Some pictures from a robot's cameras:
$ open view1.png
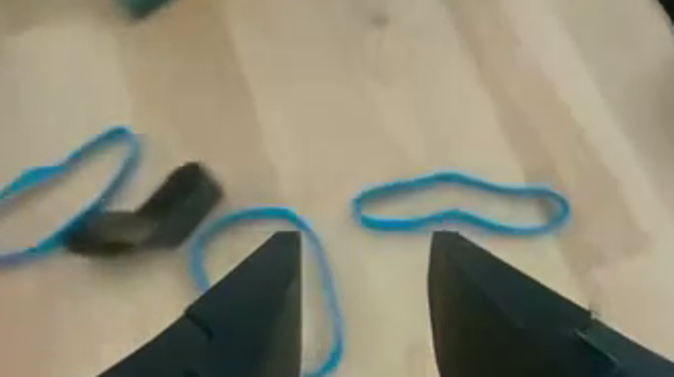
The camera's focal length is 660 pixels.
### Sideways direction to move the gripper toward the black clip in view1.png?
Left

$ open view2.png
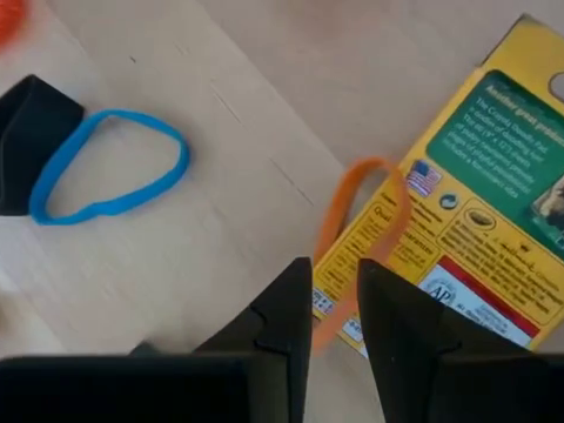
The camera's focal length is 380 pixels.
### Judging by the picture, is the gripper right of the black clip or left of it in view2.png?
Right

